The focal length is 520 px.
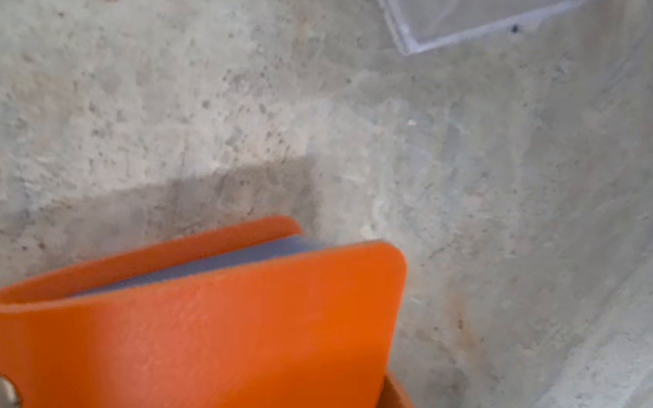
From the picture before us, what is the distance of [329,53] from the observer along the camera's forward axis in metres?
0.119

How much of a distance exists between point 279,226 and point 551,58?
91 millimetres

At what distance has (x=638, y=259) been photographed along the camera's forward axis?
0.219 m

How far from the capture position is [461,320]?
163 millimetres

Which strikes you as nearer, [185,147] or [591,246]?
[185,147]

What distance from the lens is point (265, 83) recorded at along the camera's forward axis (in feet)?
0.360

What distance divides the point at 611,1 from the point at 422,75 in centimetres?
6.8

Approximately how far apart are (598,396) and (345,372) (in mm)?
153

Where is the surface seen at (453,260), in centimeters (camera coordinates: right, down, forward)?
(3.1, 1.6, 15.6)

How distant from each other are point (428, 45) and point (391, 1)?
0.57 inches

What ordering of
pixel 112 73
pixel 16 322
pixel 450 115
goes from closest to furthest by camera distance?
1. pixel 16 322
2. pixel 112 73
3. pixel 450 115

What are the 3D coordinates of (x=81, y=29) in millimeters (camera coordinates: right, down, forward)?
(-40, -27, 84)

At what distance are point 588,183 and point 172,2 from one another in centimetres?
14.2

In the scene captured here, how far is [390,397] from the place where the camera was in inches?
4.64

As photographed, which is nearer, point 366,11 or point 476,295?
point 366,11

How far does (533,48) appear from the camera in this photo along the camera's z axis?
162 millimetres

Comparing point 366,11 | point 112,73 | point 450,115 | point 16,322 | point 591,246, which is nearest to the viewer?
point 16,322

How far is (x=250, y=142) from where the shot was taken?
109 mm

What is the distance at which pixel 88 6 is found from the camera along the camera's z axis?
85 mm

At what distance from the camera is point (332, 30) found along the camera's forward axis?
0.391 feet

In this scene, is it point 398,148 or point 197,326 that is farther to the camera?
point 398,148

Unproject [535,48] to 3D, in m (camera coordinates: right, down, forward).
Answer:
(0.048, -0.034, 0.163)

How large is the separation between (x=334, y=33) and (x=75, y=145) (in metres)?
0.059
